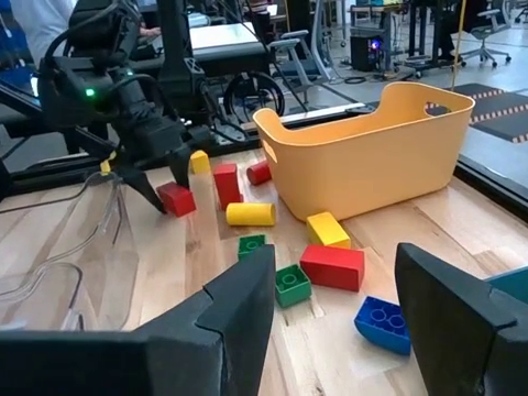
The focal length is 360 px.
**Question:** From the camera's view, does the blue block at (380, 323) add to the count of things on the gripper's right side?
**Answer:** yes

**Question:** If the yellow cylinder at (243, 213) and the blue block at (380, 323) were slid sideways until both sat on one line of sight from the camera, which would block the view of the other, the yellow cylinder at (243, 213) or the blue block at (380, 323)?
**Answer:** the blue block

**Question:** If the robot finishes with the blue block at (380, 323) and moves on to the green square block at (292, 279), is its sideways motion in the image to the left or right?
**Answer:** left

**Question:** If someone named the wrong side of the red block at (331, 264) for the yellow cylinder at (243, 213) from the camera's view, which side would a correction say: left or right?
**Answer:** left

